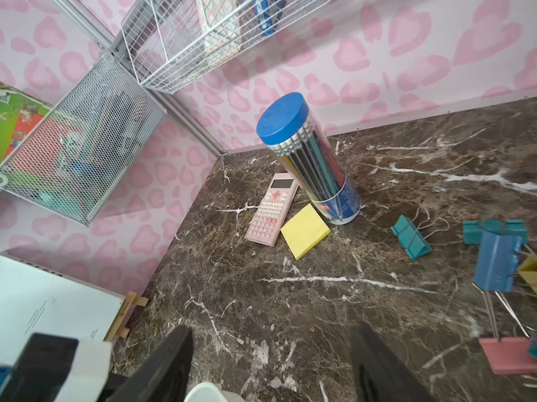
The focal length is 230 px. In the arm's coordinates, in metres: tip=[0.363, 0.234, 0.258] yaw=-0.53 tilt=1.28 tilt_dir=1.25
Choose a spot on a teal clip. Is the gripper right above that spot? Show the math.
Teal clip: at (514, 227)
Spot straight below the gripper: (404, 398)
Offset right in the picture ≈ 0.164 m
Offset up in the picture ≈ 0.128 m
Picture right, in the arm's axes = (cos(yaw), sin(yaw)) = (cos(-0.53), sin(-0.53)) = (0.863, -0.506)
Picture up, in the arm's axes = (-sin(yaw), cos(yaw)) = (0.506, 0.863)
Move = offset right * picture right + offset up * picture up = 0.164 * (0.863, -0.506) + 0.128 * (0.506, 0.863) = (0.206, 0.027) m
Target = tip + move = (0.363, 0.234) + (0.206, 0.027) = (0.569, 0.261) m
Distance to move = sqrt(0.206^2 + 0.027^2) = 0.208 m
Lined up (within 0.02 m)? 0.208 >= 0.02, so no
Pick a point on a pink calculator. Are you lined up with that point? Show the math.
Pink calculator: at (269, 219)
Spot straight below the gripper: (404, 398)
Offset right in the picture ≈ -0.151 m
Offset up in the picture ≈ 0.282 m
Picture right, in the arm's axes = (cos(yaw), sin(yaw)) = (cos(-0.53), sin(-0.53)) = (0.863, -0.506)
Picture up, in the arm's axes = (-sin(yaw), cos(yaw)) = (0.506, 0.863)
Move = offset right * picture right + offset up * picture up = -0.151 * (0.863, -0.506) + 0.282 * (0.506, 0.863) = (0.012, 0.320) m
Target = tip + move = (0.363, 0.234) + (0.012, 0.320) = (0.375, 0.554) m
Distance to move = sqrt(0.012^2 + 0.320^2) = 0.320 m
Lined up (within 0.02 m)? 0.320 >= 0.02, so no
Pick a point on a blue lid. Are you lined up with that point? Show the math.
Blue lid: at (282, 119)
Spot straight below the gripper: (404, 398)
Offset right in the picture ≈ -0.002 m
Offset up in the picture ≈ 0.220 m
Picture right, in the arm's axes = (cos(yaw), sin(yaw)) = (cos(-0.53), sin(-0.53)) = (0.863, -0.506)
Picture up, in the arm's axes = (-sin(yaw), cos(yaw)) = (0.506, 0.863)
Move = offset right * picture right + offset up * picture up = -0.002 * (0.863, -0.506) + 0.220 * (0.506, 0.863) = (0.110, 0.191) m
Target = tip + move = (0.363, 0.234) + (0.110, 0.191) = (0.473, 0.425) m
Distance to move = sqrt(0.110^2 + 0.191^2) = 0.220 m
Lined up (within 0.02 m)? 0.220 >= 0.02, so no
